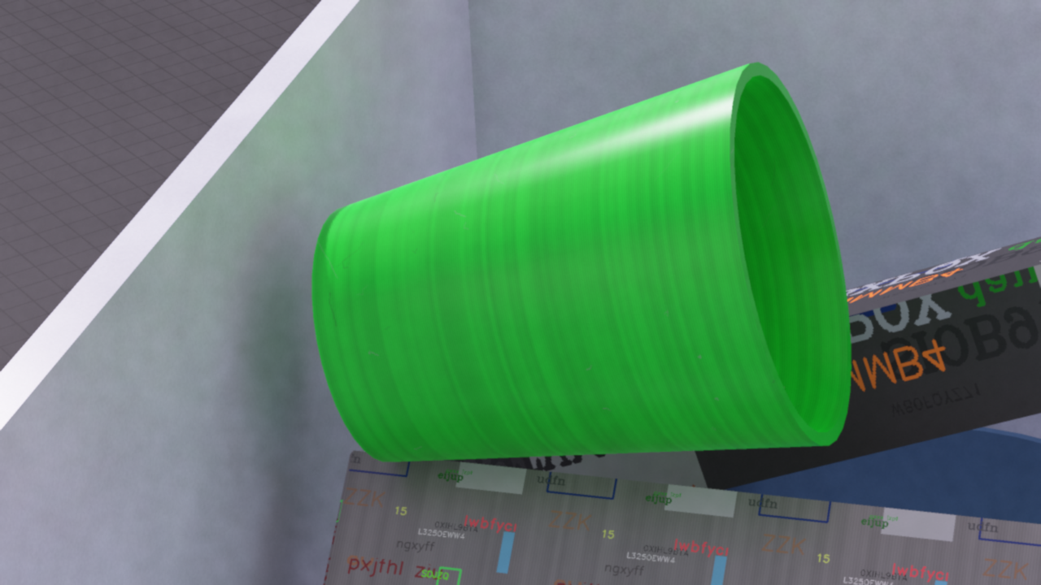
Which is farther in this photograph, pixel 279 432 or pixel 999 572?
pixel 279 432

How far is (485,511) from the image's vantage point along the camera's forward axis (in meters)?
0.689

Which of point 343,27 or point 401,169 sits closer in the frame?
point 343,27

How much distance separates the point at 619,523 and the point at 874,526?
2.31 inches

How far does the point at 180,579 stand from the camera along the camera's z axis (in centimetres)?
65.8

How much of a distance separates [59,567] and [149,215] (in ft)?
0.282

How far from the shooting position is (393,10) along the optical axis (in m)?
0.769

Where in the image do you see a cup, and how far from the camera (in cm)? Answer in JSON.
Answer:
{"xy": [597, 290], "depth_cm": 63.6}

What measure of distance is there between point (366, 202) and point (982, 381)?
0.156 metres

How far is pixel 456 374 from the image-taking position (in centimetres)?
65.5

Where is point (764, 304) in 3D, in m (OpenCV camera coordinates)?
(0.058, 0.003, 0.702)

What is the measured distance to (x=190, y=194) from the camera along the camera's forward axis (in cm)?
64.6

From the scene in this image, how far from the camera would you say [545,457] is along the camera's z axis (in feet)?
2.544

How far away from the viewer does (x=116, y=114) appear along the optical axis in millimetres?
1102

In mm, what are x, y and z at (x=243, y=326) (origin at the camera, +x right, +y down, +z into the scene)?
(-64, 8, 682)

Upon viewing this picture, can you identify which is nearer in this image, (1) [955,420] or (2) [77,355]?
(2) [77,355]

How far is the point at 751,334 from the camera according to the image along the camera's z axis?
62.3 centimetres

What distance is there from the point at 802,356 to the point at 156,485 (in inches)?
6.19
